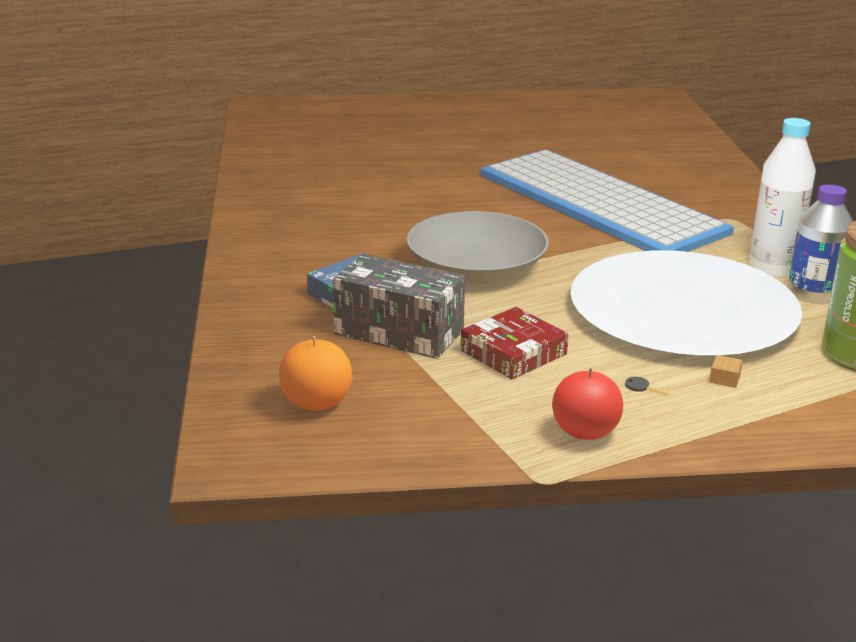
the plate at (x=686, y=302) distance from lens: 1.38 m
farther item, the bottle at (x=819, y=246) vs the keyboard at (x=607, y=202): The keyboard
the spot at pixel (x=337, y=577) camera distance: 2.22 m
